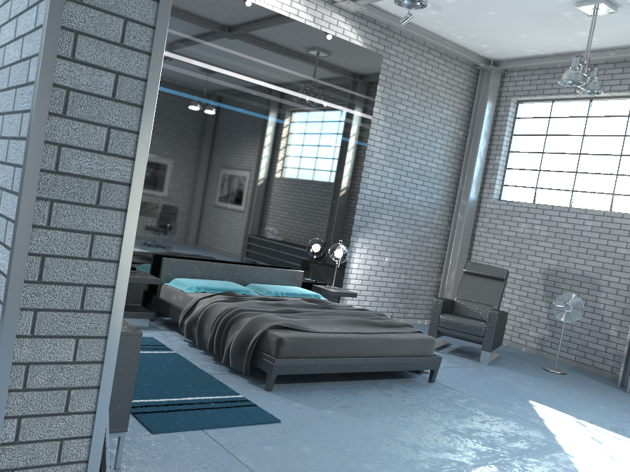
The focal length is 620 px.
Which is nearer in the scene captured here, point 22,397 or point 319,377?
point 22,397

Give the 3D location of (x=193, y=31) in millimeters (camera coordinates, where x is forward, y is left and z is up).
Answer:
(6364, 1240, 2088)

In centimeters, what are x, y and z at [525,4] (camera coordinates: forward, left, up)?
(687, -229, 252)

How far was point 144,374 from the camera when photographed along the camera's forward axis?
4480mm

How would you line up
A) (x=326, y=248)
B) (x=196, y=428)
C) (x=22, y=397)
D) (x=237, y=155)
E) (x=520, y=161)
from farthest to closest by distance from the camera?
1. (x=520, y=161)
2. (x=326, y=248)
3. (x=237, y=155)
4. (x=196, y=428)
5. (x=22, y=397)

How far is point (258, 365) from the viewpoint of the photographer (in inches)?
187

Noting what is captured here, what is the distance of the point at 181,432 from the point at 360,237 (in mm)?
5127

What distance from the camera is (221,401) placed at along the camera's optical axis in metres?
4.18

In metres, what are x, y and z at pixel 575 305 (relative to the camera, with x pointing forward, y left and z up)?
(7.30, -3.04, -0.81)

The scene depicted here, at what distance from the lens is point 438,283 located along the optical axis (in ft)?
31.1

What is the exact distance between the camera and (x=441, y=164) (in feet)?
30.0

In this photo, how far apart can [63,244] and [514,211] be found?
806 centimetres

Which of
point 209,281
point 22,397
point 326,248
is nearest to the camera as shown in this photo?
point 22,397

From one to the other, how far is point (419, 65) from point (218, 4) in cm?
322

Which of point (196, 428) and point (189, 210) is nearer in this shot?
point (196, 428)

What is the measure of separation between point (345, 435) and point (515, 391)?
2.69 m

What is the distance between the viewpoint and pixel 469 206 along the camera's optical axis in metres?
9.16

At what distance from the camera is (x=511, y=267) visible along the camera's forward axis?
28.9 ft

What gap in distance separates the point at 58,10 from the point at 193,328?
4242 millimetres

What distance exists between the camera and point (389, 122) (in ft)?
27.6

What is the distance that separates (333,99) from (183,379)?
4.25 meters

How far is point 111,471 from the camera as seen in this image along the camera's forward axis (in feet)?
9.61
